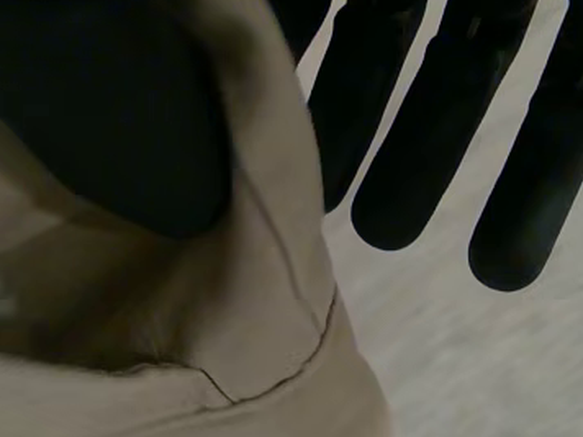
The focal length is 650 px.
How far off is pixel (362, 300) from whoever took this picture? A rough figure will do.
approximately 65 centimetres
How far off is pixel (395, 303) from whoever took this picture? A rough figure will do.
approximately 63 centimetres
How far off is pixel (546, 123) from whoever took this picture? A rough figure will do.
approximately 12 centimetres
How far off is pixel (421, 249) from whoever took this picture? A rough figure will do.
approximately 63 centimetres
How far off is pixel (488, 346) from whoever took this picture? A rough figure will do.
approximately 59 centimetres
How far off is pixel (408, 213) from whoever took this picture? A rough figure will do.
approximately 14 centimetres
